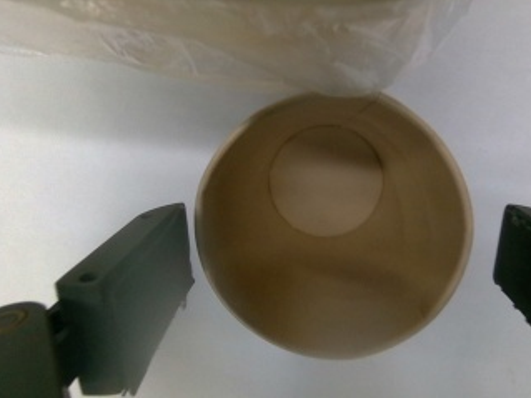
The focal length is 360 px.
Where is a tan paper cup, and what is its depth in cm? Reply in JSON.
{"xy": [332, 217], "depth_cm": 17.2}
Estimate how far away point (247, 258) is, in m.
0.125
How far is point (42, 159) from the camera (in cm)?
17.3
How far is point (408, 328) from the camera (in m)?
0.100
